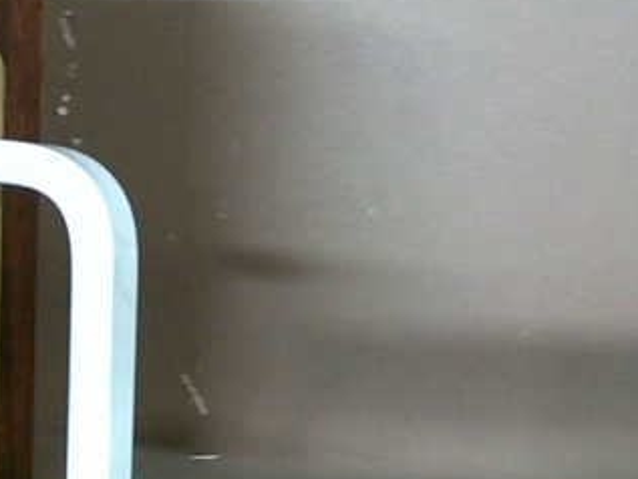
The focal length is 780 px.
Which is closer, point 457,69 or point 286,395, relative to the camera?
point 457,69

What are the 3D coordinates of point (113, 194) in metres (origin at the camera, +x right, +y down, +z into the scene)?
(-0.037, -0.008, 0.145)

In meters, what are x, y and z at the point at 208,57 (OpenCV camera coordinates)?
(-0.040, -0.066, 0.283)

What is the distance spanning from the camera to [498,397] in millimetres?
277

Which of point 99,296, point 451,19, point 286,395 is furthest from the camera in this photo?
point 286,395

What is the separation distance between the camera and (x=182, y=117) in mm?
287

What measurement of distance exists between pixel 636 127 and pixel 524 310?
7.4cm

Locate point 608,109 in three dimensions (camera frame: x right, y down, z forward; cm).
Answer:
(10.0, -4.5, 26.2)

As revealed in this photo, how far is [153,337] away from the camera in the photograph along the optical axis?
0.297 meters

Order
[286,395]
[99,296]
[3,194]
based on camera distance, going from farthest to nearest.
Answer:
[286,395] → [3,194] → [99,296]

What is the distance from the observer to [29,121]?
0.194 m

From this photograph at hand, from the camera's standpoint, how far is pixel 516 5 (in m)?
0.264

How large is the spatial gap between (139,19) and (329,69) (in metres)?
0.072

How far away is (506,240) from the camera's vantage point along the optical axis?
272 millimetres

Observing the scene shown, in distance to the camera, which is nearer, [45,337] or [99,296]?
[99,296]

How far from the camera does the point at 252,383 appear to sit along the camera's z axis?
29.2 cm

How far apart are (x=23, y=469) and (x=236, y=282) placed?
11.1 centimetres

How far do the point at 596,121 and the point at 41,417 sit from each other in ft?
0.761

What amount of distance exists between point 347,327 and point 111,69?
12.8 centimetres

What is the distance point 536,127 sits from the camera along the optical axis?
266 mm

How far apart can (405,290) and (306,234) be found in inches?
1.61

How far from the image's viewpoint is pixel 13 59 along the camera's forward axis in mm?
186
